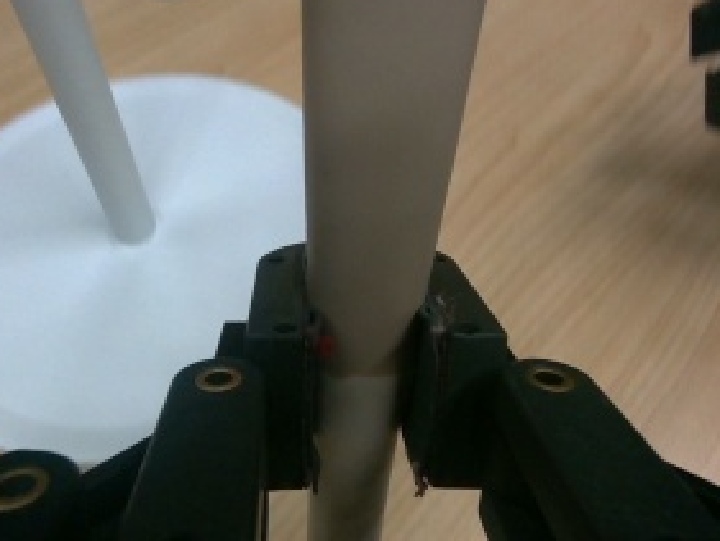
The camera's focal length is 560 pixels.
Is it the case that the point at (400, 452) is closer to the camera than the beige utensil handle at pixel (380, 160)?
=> No
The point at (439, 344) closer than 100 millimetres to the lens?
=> Yes
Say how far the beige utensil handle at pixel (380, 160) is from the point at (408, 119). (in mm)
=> 6 millimetres
